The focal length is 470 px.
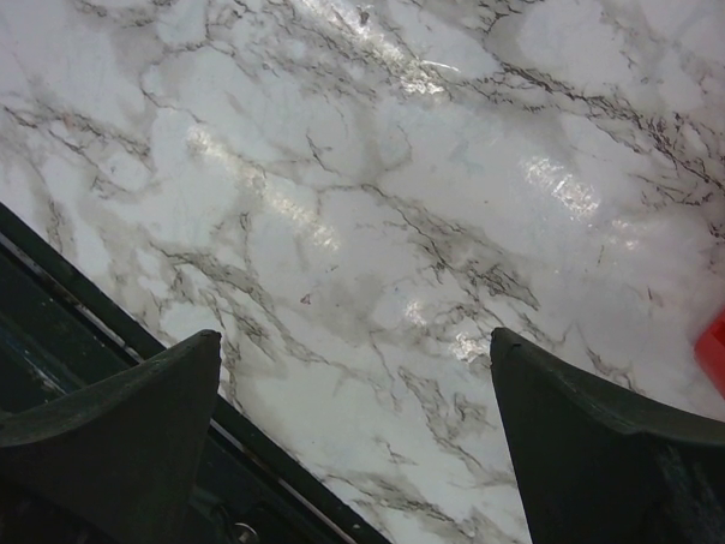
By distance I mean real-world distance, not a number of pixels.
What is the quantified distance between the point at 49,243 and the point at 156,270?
97mm

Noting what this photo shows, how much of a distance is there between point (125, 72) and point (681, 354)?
40.8 centimetres

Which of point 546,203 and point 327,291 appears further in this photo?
point 327,291

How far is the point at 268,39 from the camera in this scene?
30.1 centimetres

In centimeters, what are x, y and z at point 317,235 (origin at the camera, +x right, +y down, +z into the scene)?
(-3.0, -2.4, 31.9)

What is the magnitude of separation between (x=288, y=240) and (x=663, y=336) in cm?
24.5

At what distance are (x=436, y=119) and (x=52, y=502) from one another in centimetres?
26.6

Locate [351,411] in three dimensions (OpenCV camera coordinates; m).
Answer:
(-0.008, 0.101, 0.340)

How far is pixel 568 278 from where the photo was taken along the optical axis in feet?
0.938

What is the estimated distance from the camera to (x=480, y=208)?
291 millimetres

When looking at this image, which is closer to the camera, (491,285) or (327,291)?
(491,285)

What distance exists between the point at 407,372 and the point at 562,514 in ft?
0.763

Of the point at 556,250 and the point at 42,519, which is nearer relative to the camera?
the point at 42,519

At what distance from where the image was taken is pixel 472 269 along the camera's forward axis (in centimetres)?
29.9

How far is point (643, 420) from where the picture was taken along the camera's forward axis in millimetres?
74

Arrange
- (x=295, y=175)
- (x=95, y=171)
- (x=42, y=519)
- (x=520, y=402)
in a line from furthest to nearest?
(x=95, y=171)
(x=295, y=175)
(x=520, y=402)
(x=42, y=519)

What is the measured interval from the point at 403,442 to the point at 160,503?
250 millimetres

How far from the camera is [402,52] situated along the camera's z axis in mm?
283

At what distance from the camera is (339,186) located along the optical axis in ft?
1.014

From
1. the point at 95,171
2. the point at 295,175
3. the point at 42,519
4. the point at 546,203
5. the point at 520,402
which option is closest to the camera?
the point at 42,519

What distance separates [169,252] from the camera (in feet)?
1.146

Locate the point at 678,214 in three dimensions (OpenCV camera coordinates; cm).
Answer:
(18.2, -3.3, 26.5)

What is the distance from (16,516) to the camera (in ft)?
0.215
